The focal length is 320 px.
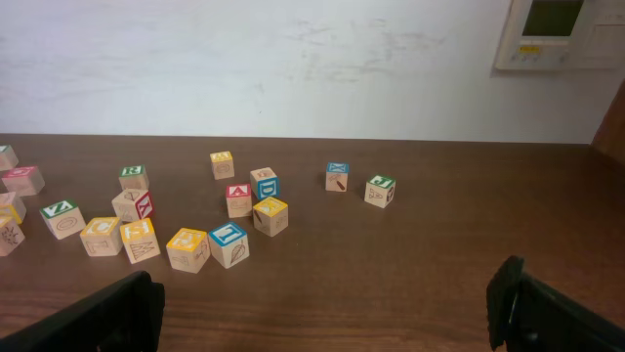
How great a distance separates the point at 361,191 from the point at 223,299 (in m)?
0.250

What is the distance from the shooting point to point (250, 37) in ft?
1.795

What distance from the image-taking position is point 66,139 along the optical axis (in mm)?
612

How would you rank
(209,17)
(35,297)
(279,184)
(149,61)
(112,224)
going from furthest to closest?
(149,61) > (209,17) > (279,184) > (112,224) > (35,297)

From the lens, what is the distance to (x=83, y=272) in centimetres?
32.2

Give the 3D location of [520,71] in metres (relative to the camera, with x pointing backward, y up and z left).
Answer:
(-0.579, 0.190, -0.388)

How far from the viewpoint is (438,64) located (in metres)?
0.571

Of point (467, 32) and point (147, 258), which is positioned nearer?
point (147, 258)

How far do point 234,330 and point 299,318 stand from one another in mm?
56

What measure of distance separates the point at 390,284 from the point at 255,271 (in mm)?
137

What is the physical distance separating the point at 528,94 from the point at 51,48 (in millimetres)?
878

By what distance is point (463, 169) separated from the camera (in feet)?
1.752

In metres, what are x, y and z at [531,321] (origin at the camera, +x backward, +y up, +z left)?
(-0.076, -0.035, -0.054)

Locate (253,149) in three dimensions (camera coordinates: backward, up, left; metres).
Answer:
(-0.588, 0.048, 0.104)

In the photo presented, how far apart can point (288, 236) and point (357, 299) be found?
0.115 meters

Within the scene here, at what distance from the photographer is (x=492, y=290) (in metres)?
0.092

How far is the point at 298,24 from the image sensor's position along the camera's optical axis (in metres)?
0.538

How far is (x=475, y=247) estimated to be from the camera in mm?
364

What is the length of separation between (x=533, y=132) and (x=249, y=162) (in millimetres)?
573

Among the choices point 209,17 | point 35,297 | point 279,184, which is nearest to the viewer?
point 35,297

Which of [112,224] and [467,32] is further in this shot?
[467,32]

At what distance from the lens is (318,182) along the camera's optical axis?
0.487 metres
